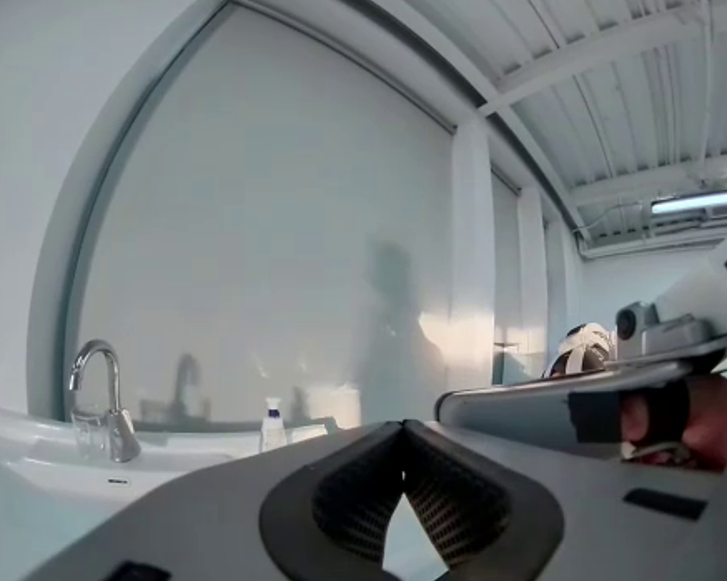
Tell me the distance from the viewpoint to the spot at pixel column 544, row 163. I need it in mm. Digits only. 1758
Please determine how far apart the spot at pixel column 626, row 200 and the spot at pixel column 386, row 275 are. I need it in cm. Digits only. 321.5
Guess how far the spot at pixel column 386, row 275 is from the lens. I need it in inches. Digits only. 42.1
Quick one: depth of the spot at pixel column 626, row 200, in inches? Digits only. 75.5
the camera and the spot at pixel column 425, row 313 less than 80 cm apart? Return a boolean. false
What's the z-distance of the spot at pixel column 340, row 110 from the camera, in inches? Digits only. 40.4
